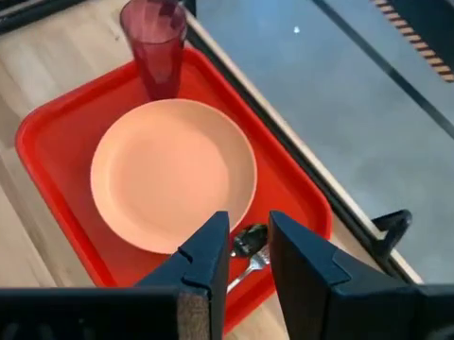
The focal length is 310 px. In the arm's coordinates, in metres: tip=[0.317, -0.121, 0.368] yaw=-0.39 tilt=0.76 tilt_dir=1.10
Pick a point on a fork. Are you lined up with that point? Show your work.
Fork: at (259, 259)
Spot straight below the gripper: (210, 280)
Error right in the image ≈ 0.075 m
Error up in the image ≈ 0.032 m
Image right, in the arm's axes = (cos(yaw), sin(yaw)) = (cos(-0.39), sin(-0.39)) = (0.925, -0.380)
Image up, in the arm's axes = (-sin(yaw), cos(yaw)) = (0.380, 0.925)
Move = error right × image right + error up × image up = 0.075 × (0.925, -0.380) + 0.032 × (0.380, 0.925) = (0.082, 0.001) m
Goal = tip + move = (0.317, -0.121) + (0.082, 0.001) = (0.399, -0.120) m
Distance to move = √(0.082² + 0.001²) = 0.082 m
Lined up (within 0.02 m)? 0.082 ≥ 0.02, so no
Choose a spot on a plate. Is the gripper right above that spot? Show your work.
Plate: at (173, 166)
Spot straight below the gripper: (210, 280)
Error right in the image ≈ -0.065 m
Error up in the image ≈ 0.177 m
Image right, in the arm's axes = (cos(yaw), sin(yaw)) = (cos(-0.39), sin(-0.39)) = (0.925, -0.380)
Image up, in the arm's axes = (-sin(yaw), cos(yaw)) = (0.380, 0.925)
Move = error right × image right + error up × image up = -0.065 × (0.925, -0.380) + 0.177 × (0.380, 0.925) = (0.007, 0.188) m
Goal = tip + move = (0.317, -0.121) + (0.007, 0.188) = (0.324, 0.067) m
Distance to move = √(0.007² + 0.188²) = 0.188 m
Lined up (within 0.02 m)? 0.188 ≥ 0.02, so no
